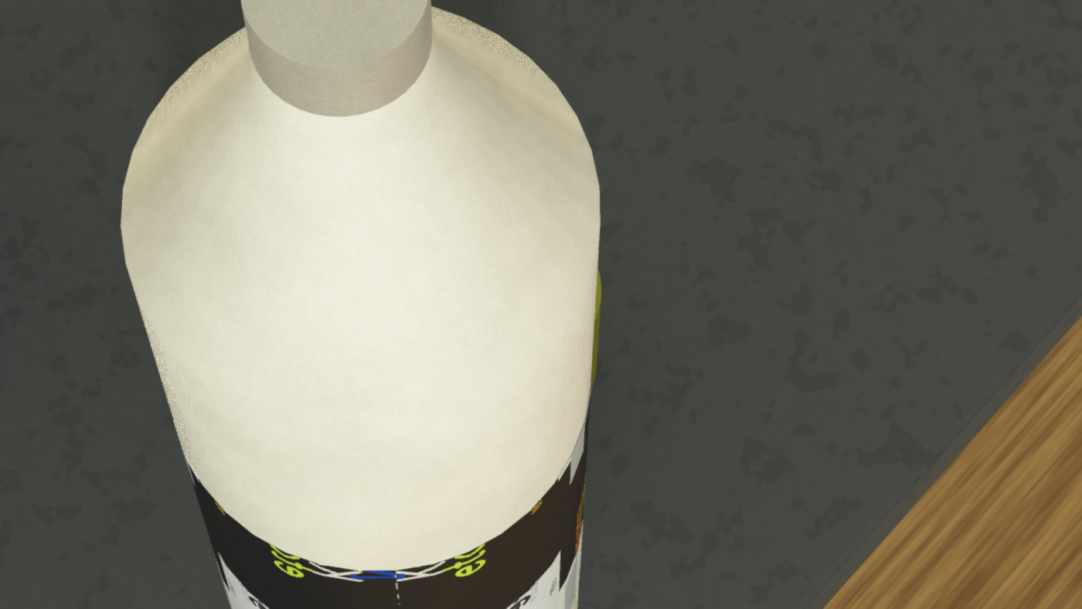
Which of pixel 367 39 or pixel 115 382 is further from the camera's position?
pixel 115 382

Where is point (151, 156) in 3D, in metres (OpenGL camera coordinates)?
(-0.070, 0.027, -0.499)

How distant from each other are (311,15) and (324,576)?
0.549ft

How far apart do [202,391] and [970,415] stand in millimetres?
300

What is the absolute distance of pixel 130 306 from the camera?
0.76 metres

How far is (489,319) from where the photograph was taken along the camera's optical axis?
0.49m

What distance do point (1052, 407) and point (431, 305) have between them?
46.38 inches

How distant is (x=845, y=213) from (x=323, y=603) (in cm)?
24.1

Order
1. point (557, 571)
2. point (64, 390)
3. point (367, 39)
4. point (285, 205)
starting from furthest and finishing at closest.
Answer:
1. point (64, 390)
2. point (557, 571)
3. point (285, 205)
4. point (367, 39)

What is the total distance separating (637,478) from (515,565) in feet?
0.49

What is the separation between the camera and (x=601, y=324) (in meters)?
0.75

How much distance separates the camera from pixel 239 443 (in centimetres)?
51.5

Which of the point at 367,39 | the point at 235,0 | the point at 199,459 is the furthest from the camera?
the point at 235,0

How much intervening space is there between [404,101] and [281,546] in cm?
14.1

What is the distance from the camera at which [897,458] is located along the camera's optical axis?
0.74 m

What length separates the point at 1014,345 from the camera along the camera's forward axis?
0.75 meters

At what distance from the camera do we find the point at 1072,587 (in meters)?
1.57

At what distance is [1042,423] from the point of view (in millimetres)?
1607

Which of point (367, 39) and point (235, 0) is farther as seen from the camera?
point (235, 0)

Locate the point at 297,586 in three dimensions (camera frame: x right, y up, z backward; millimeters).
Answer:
(-51, -59, -581)

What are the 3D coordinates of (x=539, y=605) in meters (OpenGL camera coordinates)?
(0.000, -0.069, -0.632)

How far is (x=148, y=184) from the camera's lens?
49.7 centimetres
